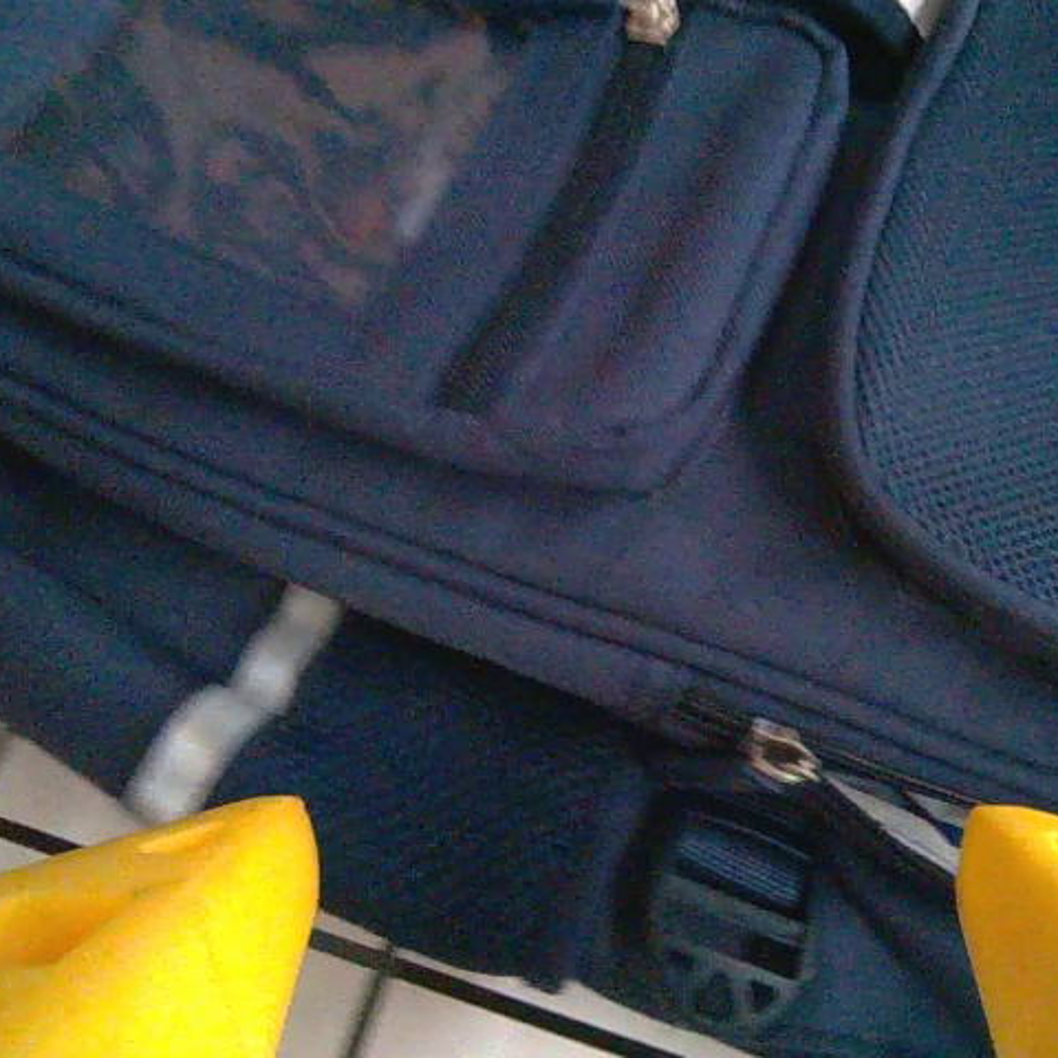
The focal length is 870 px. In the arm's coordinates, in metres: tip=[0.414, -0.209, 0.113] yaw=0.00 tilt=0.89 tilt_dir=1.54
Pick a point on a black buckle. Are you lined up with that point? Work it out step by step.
Black buckle: at (728, 922)
Where the gripper would land if lowered straight down: (622, 880)
Offset right in the picture ≈ 0.019 m
Offset up in the picture ≈ -0.007 m
Picture right, in the arm's axes = (cos(yaw), sin(yaw)) = (cos(0.00), sin(0.00)) = (1.000, 0.000)
Picture up, in the arm's axes = (-sin(yaw), cos(yaw)) = (0.000, 1.000)
Move = offset right × picture right + offset up × picture up = 0.019 × (1.000, 0.000) + (-0.007) × (0.000, 1.000) = (0.019, -0.007) m
New position = tip + move = (0.414, -0.209) + (0.019, -0.007) = (0.433, -0.216) m
Distance to move = √(0.019² + (-0.007)²) = 0.02025 m
Lined up (within 0.02 m)? 0.02025 ≥ 0.02, so no
